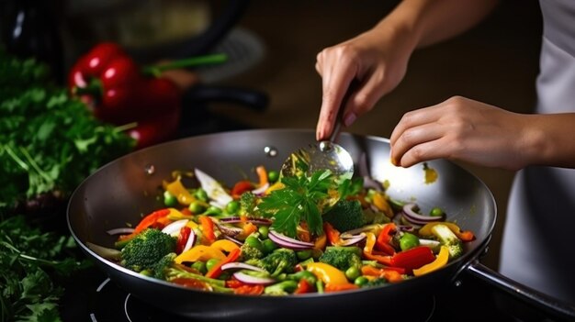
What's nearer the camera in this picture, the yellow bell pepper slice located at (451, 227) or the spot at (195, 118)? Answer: The yellow bell pepper slice located at (451, 227).
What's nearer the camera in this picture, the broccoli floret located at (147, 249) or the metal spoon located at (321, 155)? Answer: The broccoli floret.
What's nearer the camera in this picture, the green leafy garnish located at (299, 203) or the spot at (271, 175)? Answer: The green leafy garnish located at (299, 203).
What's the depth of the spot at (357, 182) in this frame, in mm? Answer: Approximately 926 millimeters.
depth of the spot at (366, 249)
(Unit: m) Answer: Approximately 0.820 meters.
